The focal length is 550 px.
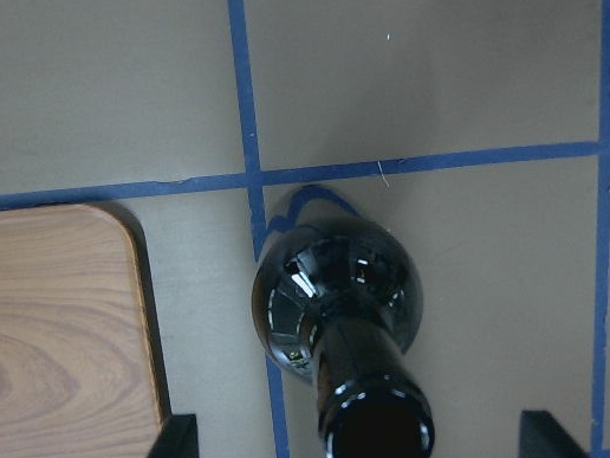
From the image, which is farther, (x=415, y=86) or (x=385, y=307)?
(x=415, y=86)

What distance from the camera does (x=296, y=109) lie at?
360 millimetres

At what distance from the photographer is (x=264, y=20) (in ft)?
1.14

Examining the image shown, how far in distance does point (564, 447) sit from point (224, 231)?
28.0 cm

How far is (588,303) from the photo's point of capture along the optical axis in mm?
395

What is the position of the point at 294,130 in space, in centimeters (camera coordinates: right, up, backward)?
(-0.7, 6.5, -36.2)

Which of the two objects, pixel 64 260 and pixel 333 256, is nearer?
pixel 333 256

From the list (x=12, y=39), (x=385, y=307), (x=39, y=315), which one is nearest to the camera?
(x=385, y=307)

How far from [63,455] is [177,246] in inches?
7.05

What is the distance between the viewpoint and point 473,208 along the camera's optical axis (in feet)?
1.24

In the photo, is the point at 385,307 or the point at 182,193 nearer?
the point at 385,307

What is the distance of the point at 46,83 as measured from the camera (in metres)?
0.35

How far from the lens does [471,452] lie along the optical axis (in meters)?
0.42

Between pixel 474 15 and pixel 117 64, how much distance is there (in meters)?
0.23

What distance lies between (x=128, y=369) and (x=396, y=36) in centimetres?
29.2

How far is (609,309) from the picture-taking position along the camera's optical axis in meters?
0.40

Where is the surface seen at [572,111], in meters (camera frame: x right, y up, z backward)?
(0.181, 0.079, -0.366)

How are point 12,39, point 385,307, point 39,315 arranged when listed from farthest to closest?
point 39,315
point 12,39
point 385,307

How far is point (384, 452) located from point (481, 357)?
0.957 ft

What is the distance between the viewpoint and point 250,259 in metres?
0.38

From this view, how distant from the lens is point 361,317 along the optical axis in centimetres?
18.1

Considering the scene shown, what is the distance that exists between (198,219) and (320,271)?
0.18 m

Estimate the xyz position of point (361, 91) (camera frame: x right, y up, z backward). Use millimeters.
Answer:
(37, 90, -359)
